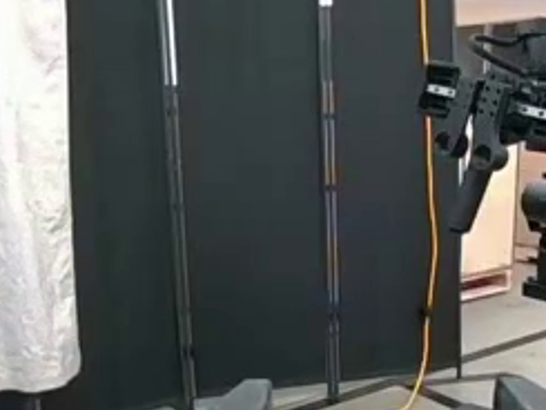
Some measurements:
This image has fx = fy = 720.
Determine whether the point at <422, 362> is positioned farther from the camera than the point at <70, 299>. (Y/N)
Y
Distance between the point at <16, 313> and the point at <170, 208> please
Estimated: 2 feet.
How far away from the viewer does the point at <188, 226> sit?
8 feet or so.
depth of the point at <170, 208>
It's roughly 7 feet from the lens.
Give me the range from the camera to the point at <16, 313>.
About 6 feet from the camera.
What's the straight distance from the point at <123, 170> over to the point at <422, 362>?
The distance is about 4 feet.
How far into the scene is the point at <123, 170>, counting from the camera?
Estimated at 7 feet.
